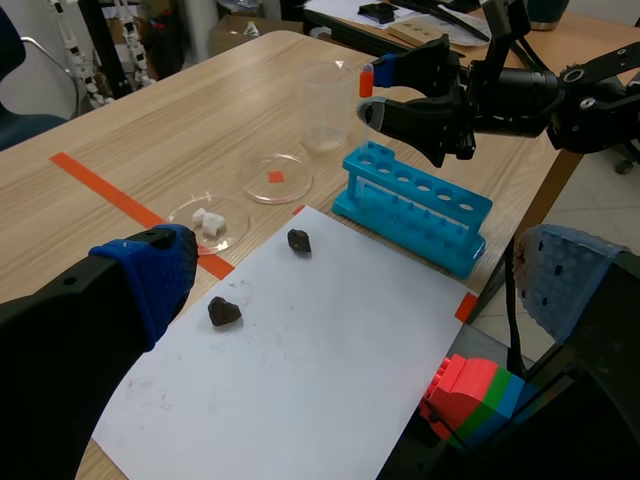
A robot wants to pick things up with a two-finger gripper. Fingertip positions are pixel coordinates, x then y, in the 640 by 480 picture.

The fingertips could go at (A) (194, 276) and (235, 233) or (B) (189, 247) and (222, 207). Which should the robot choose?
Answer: B

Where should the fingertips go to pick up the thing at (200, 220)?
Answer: [[194, 240], [218, 213]]

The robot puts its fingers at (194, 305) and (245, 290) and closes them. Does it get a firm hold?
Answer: No

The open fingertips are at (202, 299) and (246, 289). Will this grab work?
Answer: No

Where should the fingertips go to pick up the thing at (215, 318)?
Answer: [[198, 322], [251, 306]]

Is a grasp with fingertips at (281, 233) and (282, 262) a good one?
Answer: No

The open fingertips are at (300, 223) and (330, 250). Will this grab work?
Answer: No

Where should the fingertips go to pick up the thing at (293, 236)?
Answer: [[278, 246], [320, 245]]

